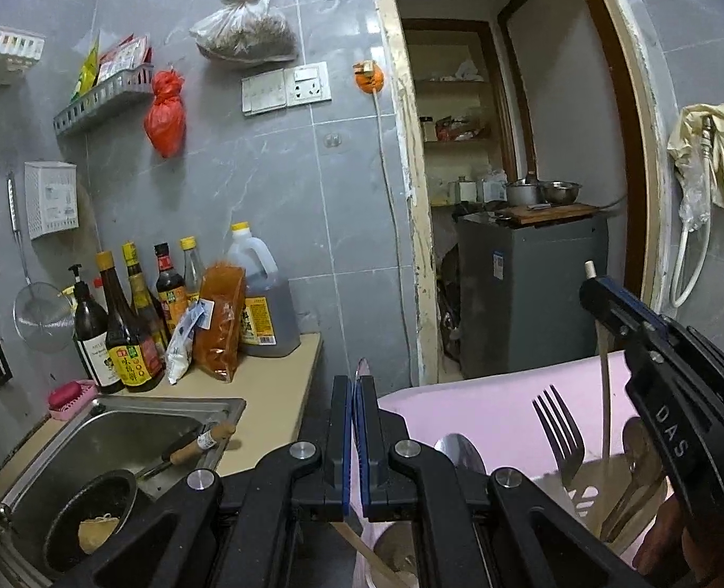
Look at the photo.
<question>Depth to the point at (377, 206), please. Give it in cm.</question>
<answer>61.3cm</answer>
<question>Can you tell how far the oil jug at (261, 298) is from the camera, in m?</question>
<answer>0.555m</answer>
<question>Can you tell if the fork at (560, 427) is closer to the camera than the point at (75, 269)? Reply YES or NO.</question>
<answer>YES</answer>
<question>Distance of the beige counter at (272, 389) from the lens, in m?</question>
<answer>0.492m</answer>
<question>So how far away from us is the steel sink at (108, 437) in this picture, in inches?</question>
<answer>16.4in</answer>
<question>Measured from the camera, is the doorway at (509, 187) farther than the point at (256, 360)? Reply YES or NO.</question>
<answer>YES</answer>
